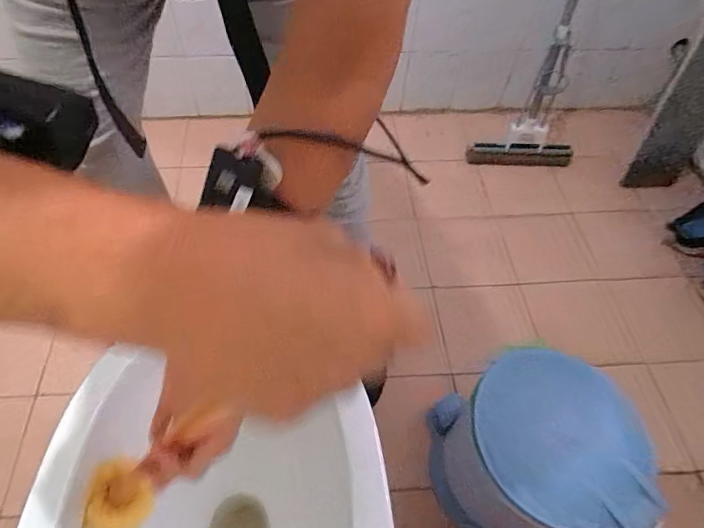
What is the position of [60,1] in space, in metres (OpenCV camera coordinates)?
(-0.318, -0.286, 0.471)

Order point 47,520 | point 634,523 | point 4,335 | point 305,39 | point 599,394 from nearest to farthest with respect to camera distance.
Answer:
1. point 305,39
2. point 47,520
3. point 634,523
4. point 599,394
5. point 4,335

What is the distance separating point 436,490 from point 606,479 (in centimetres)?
34.3

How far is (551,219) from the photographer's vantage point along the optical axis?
1.256m

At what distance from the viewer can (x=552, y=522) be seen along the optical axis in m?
0.557

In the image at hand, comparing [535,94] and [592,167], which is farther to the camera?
[592,167]

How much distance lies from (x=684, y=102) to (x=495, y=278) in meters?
0.633

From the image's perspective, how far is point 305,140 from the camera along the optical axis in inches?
12.09

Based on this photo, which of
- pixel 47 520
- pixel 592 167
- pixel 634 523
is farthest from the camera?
pixel 592 167

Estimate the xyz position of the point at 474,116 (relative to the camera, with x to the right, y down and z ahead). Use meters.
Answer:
(0.349, -0.427, 1.321)

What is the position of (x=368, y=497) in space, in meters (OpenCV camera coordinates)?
(0.014, 0.223, 0.444)

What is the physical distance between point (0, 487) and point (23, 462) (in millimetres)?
134

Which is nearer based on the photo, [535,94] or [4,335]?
[4,335]

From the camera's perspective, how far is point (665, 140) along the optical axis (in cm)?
119.8

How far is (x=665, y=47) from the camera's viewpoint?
45.71 inches

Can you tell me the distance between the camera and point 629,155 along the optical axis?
1.264 meters

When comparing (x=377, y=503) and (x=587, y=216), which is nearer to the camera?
(x=377, y=503)

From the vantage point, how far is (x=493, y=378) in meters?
0.643

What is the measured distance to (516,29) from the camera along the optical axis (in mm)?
1166

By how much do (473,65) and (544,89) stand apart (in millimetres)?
238

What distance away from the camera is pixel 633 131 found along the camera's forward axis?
49.65 inches

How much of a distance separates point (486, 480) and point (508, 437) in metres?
0.274

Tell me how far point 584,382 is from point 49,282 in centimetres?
69.5
